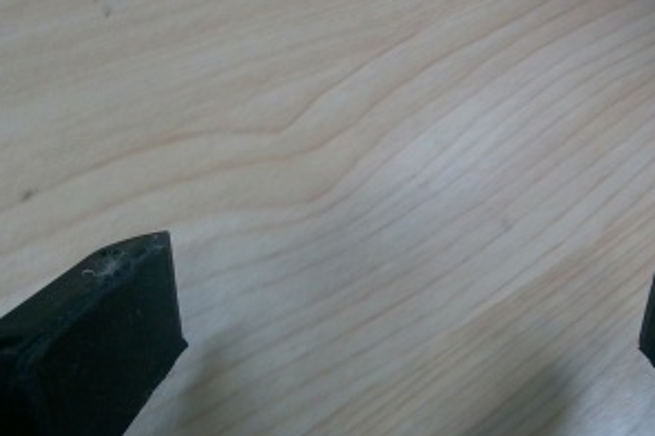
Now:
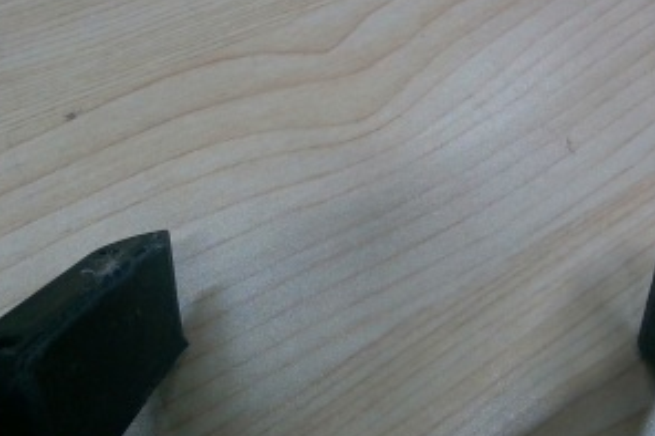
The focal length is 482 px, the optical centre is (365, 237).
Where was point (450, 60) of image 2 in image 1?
[397, 140]
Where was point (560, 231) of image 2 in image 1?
[497, 307]
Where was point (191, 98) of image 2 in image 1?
[148, 177]
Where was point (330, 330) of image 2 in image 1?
[282, 410]
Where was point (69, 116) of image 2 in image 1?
[25, 195]
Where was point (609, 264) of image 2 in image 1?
[540, 338]
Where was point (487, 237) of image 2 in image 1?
[430, 315]
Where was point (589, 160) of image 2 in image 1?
[523, 237]
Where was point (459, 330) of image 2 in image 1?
[403, 407]
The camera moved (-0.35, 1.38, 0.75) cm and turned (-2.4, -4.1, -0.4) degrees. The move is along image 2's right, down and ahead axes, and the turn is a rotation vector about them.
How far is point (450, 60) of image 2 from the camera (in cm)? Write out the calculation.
In image 1: (397, 140)
Lens distortion: small
Without the rotation = (397, 140) rotated by (2.4, 4.1, 0.4) degrees = (433, 118)
Disparity in y = 118 − 60 = 58 px
Pixels from centre = 118 − 237 = -119 px
Depth = (focal length × move down − pixels from centre × move ahead) / disparity = (482 × 1.38 − (-119) × 0.75) / 58 = (665.16 − (-89.25)) / 58 = 754.41 / 58 = 13.0 cm
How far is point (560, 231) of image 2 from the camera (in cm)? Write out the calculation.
In image 1: (497, 307)
Lens distortion: small
Without the rotation = (497, 307) rotated by (2.4, 4.1, 0.4) degrees = (534, 289)
Disparity in y = 289 − 231 = 58 px
Pixels from centre = 289 − 237 = 52 px
Depth = (focal length × move down − pixels from centre × move ahead) / disparity = (482 × 1.38 − 52 × 0.75) / 58 = (665.16 − 39) / 58 = 626.16 / 58 = 10.8 cm
